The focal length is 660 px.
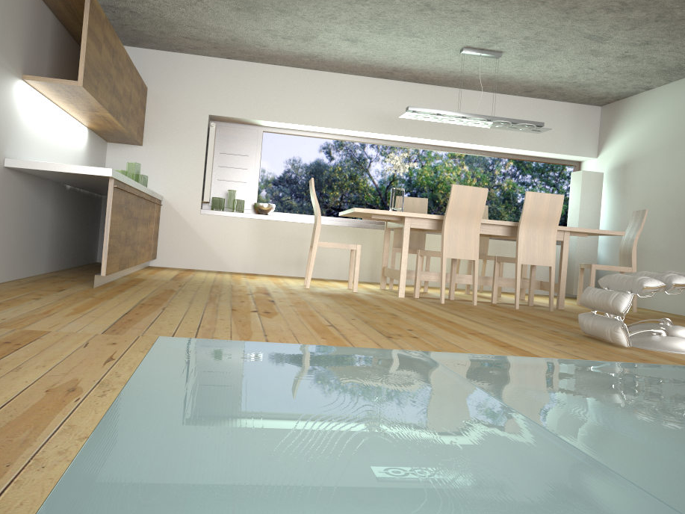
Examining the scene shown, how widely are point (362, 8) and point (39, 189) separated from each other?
2.99 metres

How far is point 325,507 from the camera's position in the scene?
1.12m

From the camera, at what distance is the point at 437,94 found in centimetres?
801

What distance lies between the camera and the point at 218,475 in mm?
1230

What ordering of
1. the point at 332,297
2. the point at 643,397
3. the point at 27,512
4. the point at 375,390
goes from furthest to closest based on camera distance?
the point at 332,297 → the point at 643,397 → the point at 375,390 → the point at 27,512

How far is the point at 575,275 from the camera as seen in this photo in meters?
7.93

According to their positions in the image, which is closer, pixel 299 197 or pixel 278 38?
pixel 278 38

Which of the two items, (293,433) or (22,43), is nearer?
(293,433)

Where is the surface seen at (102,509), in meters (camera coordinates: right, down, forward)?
(-0.37, 0.39, 1.05)

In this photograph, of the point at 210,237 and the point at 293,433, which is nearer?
the point at 293,433

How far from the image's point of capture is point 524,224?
5726mm

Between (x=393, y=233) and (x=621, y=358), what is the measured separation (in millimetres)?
4886

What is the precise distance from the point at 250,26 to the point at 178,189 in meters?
2.14

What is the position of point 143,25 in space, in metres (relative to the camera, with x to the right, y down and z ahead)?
(-1.99, -2.32, 6.58)

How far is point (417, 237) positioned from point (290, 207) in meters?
1.77

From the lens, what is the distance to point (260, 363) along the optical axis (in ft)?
7.64

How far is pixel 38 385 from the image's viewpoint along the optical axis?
1.77m

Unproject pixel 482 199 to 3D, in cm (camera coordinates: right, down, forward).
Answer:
(121, -50, 569)

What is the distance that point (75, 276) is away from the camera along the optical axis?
5.33 metres

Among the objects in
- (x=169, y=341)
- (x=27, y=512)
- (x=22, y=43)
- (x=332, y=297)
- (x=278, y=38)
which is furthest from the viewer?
(x=278, y=38)

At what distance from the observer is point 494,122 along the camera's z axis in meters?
6.41

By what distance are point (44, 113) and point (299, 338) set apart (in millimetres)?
3142

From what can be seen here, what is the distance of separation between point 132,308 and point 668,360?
276 cm
